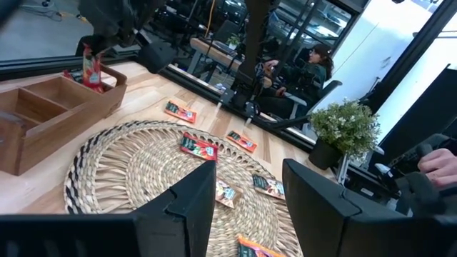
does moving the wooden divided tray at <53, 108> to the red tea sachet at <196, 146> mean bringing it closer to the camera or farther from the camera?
farther
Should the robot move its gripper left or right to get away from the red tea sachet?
right
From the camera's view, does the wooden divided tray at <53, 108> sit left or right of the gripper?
left
